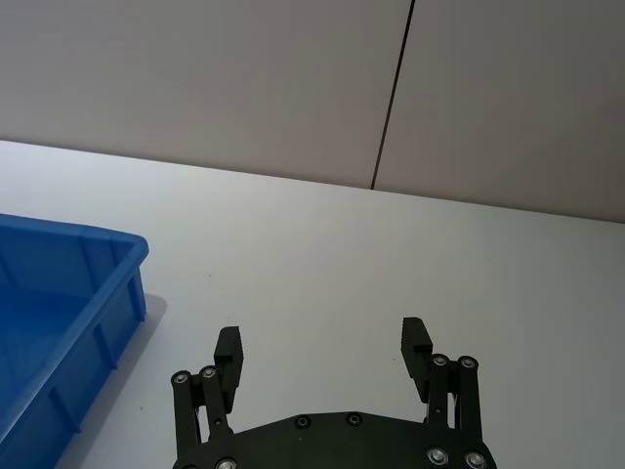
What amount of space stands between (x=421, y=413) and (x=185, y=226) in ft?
0.998

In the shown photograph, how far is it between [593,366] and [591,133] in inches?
11.89

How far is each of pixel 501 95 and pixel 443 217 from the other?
16.2 cm

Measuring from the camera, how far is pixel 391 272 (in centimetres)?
40.6

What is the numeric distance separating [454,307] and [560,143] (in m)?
0.284

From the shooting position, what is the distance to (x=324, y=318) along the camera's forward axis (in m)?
0.345

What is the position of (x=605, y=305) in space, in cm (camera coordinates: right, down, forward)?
(30.5, 7.3, 39.3)

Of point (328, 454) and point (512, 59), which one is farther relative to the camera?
point (512, 59)

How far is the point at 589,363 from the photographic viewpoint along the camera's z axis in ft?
1.081

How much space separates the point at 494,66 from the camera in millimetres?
445

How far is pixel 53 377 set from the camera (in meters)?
0.201

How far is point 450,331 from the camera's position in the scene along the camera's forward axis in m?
0.346

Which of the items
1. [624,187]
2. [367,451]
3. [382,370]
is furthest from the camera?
[624,187]

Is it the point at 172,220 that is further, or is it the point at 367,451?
the point at 172,220

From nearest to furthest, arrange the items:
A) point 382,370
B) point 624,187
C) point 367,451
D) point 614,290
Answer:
1. point 367,451
2. point 382,370
3. point 614,290
4. point 624,187

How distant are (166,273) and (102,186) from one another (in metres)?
0.192

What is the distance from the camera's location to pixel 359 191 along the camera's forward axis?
0.541 meters

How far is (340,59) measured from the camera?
0.457m

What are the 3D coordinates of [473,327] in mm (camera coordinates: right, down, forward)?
(149, 85, 352)

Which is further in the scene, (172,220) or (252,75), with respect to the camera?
(252,75)

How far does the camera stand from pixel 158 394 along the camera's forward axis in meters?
0.271

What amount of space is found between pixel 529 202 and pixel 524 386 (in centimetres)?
32.0

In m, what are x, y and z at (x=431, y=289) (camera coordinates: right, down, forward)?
(0.122, 0.055, 0.389)
